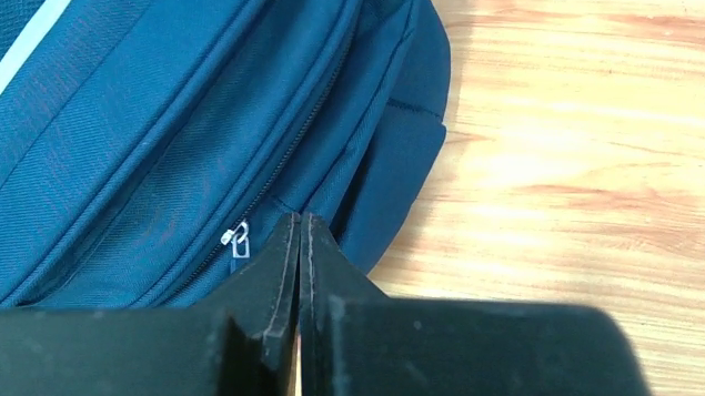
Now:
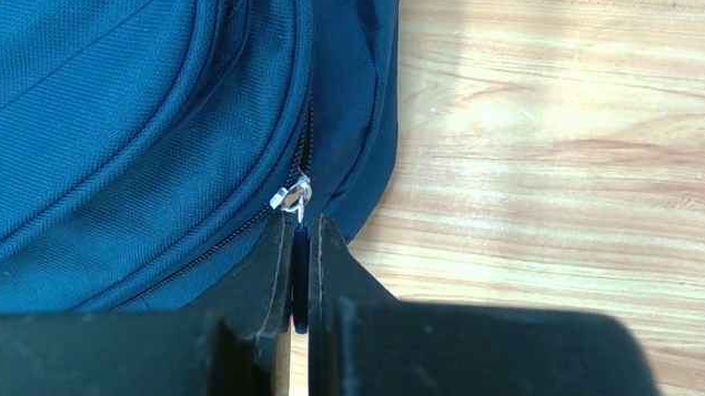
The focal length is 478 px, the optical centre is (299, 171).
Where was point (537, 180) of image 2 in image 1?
[501, 221]
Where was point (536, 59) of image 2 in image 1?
[496, 114]
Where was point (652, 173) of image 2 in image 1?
[605, 216]
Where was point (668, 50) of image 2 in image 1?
[609, 108]
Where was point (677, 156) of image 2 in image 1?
[627, 202]
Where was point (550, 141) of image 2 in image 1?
[511, 186]
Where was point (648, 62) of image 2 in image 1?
[593, 118]
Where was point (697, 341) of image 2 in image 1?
[664, 384]
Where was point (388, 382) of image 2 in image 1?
on the gripper
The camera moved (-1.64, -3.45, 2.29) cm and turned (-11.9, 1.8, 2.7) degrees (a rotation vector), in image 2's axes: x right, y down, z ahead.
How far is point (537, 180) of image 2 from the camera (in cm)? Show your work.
Match in image 1: (501, 221)
Lens distortion: small
With the camera's turn undone = (501, 221) rotated by (11.9, -1.8, -2.7) degrees = (484, 112)
Shift in y = 112 - 180 = -68 px
Pixels from centre = 112 - 171 = -59 px
Depth = (focal length · move down - pixels from centre · move ahead) / shift = (478 · (-3.45) - (-59) · 2.29) / (-68) = (-1649.1 - (-135.11)) / (-68) = -1513.99 / (-68) = 22.3 cm
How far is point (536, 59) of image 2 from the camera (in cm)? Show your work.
Match in image 1: (496, 114)
Lens distortion: small
With the camera's turn undone = (496, 114) rotated by (11.9, -1.8, -2.7) degrees = (483, 1)
Shift in y = 1 - 59 = -58 px
Pixels from centre = 1 - 171 = -170 px
Depth = (focal length · move down - pixels from centre · move ahead) / shift = (478 · (-3.45) - (-170) · 2.29) / (-58) = (-1649.1 - (-389.3)) / (-58) = -1259.8 / (-58) = 21.7 cm
